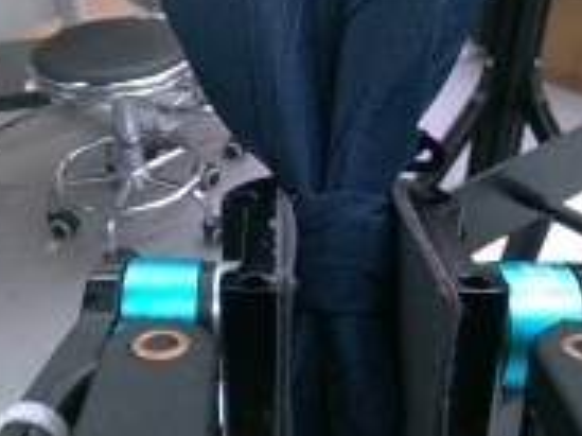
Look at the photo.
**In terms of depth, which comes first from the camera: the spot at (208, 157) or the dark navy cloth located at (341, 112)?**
dark navy cloth located at (341, 112)

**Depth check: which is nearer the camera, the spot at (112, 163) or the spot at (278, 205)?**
spot at (278, 205)

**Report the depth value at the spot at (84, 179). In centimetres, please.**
159.4

